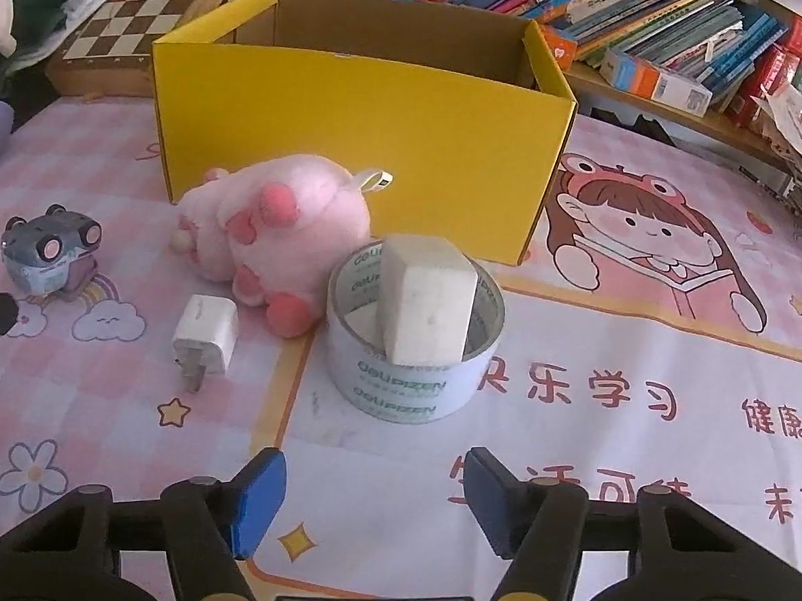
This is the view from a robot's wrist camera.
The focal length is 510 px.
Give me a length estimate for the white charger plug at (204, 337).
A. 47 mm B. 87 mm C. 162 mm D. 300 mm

A. 47 mm

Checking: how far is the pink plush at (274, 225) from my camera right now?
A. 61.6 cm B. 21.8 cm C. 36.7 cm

B. 21.8 cm

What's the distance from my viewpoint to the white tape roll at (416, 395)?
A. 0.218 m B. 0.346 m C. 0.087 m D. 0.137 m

A. 0.218 m

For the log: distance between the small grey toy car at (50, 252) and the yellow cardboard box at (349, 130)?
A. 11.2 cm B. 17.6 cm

B. 17.6 cm

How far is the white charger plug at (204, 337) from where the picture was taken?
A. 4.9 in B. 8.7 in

B. 8.7 in

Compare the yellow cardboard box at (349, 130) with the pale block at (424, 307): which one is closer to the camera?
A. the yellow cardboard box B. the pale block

B. the pale block

